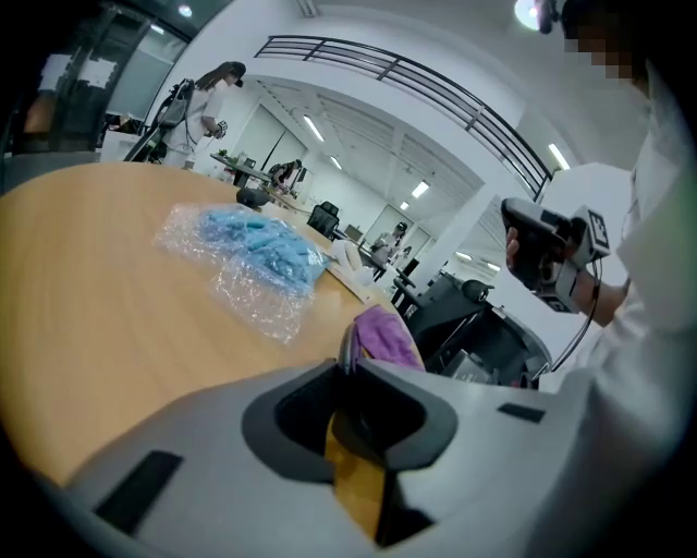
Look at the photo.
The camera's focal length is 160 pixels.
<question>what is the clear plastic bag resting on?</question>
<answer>the clear plastic bag is on the wooden table.</answer>
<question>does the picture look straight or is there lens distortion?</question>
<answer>strong fisheye distortion with dark corners</answer>
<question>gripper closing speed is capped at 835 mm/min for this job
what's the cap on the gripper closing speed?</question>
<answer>835 mm/min</answer>
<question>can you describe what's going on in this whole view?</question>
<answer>a gripper is held at a round wooden table in a bright white office-like room, with a clear plastic bag of blue items on the tabletop and a purple cloth near the edge. someone in white on the right holds a dark handheld device, and a few other people are around the room. there's a railing up above and desks and chairs in the back.</answer>
<question>What's the as-the-crow-flies distance from the point located at (382, 332) to pixel (472, 152)? Reply in plain English.</question>
<answer>Between the point located at (382, 332) and pixel (472, 152), the distance is 272.2 centimetres.</answer>
